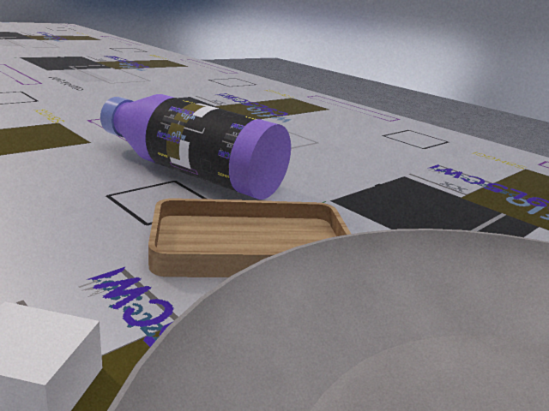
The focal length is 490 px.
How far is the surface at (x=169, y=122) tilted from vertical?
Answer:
35°
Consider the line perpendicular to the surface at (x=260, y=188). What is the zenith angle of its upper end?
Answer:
90°
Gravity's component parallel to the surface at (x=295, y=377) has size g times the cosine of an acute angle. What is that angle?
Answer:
63°
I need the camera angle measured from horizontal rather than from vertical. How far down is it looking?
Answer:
24°
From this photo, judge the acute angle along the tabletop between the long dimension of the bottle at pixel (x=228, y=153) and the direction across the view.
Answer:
33°
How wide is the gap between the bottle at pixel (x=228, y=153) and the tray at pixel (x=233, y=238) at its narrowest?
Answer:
16 millimeters
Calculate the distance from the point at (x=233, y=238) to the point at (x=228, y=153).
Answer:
64 millimeters
